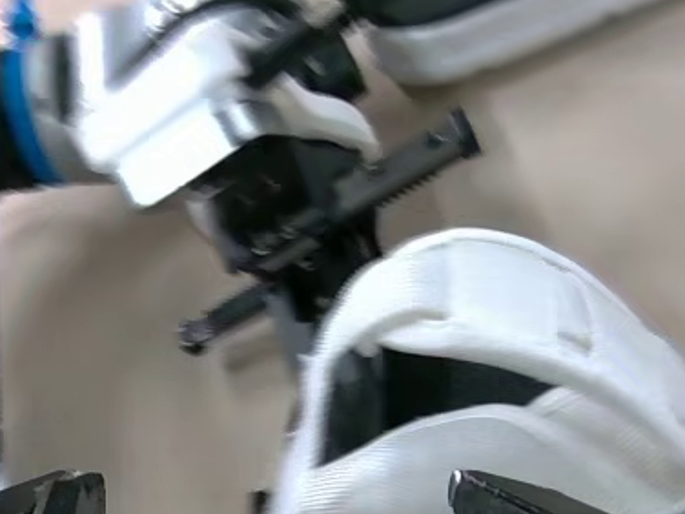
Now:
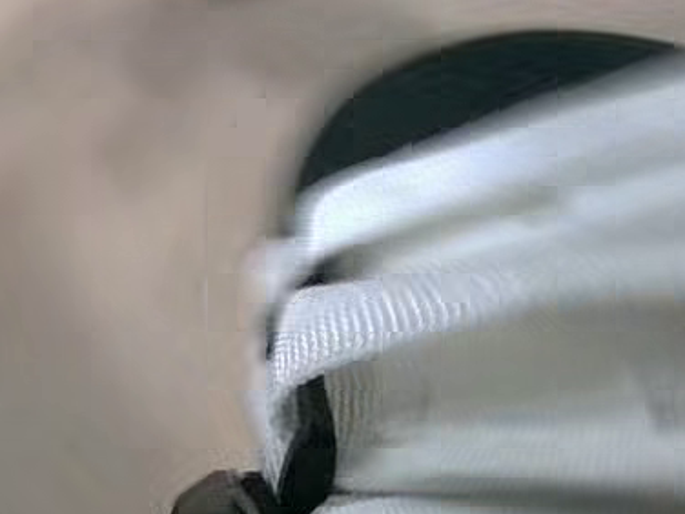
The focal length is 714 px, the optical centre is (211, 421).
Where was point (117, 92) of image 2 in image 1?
hidden
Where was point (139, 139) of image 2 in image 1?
hidden
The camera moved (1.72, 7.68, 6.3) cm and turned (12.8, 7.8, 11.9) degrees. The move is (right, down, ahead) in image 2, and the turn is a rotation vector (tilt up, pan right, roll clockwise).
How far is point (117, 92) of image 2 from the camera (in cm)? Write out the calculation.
Same point in image 1: hidden, so can't triangulate
Estimated depth ≈ 22.8 cm
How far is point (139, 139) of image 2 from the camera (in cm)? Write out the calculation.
Same point in image 1: hidden, so can't triangulate
Estimated depth ≈ 20.9 cm
